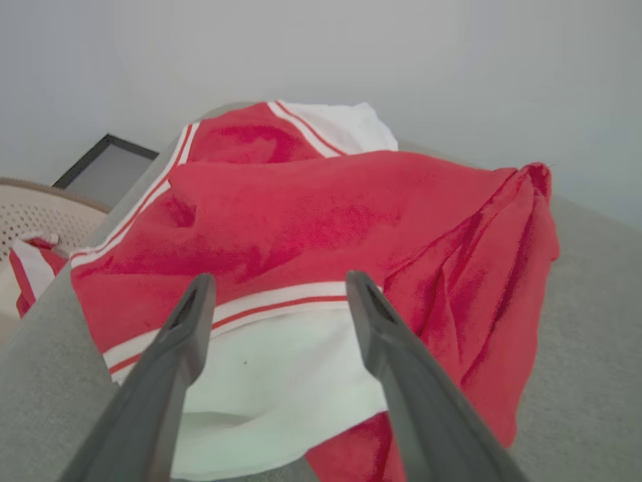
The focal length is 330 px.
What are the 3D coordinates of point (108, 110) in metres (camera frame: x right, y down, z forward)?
(-0.455, -0.280, 0.648)

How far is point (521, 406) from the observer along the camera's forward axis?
22.6 centimetres

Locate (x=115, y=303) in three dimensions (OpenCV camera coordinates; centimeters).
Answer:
(-12.2, 3.8, 18.4)

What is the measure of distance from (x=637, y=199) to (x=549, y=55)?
0.759 ft

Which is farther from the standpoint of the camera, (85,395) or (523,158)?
(523,158)

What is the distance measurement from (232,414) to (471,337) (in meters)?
0.141

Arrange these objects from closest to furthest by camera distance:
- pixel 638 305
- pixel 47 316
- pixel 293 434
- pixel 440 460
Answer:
pixel 440 460, pixel 293 434, pixel 47 316, pixel 638 305

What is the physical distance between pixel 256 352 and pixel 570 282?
0.289 metres

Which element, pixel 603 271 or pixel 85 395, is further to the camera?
pixel 603 271

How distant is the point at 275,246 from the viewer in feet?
0.641

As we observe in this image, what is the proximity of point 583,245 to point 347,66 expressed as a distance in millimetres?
326

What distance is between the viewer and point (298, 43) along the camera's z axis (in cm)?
41.8

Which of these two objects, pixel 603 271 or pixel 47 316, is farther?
pixel 603 271

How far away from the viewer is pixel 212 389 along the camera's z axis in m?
0.163

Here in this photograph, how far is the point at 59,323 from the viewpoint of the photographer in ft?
0.625

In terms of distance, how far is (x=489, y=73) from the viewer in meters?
0.381

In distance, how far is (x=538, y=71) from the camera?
1.203 ft

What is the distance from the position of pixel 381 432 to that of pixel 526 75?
0.395 m

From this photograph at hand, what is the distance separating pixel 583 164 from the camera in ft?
1.401

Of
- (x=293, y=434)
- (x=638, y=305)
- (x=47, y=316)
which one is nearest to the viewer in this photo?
(x=293, y=434)

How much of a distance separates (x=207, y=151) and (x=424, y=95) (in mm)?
282

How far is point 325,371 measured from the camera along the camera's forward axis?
6.38 inches

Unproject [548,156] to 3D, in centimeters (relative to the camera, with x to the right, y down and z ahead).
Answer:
(28.1, -10.5, 43.3)
